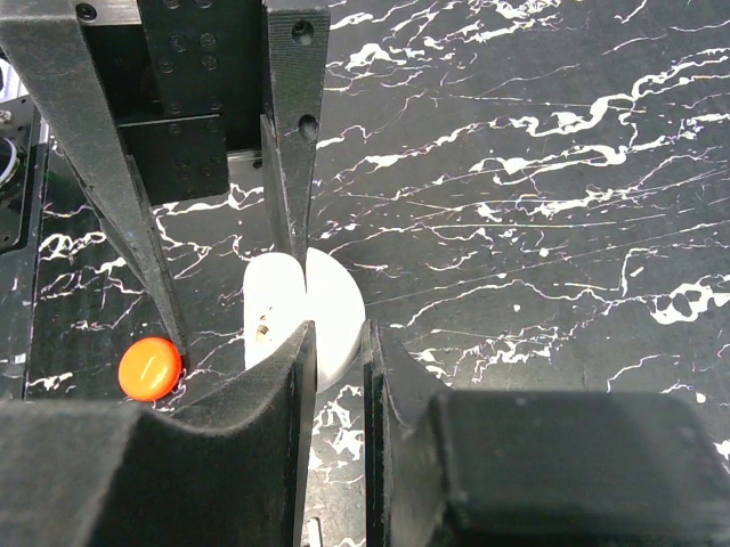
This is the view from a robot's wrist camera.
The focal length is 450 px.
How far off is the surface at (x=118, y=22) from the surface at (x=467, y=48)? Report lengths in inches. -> Approximately 13.8 in.
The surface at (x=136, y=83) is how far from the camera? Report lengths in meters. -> Approximately 0.162 m.
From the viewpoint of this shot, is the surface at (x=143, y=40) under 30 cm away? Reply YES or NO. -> YES.
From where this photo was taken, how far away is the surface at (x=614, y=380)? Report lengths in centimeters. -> Approximately 29.8 cm.
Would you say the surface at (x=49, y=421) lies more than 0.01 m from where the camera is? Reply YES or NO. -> YES.
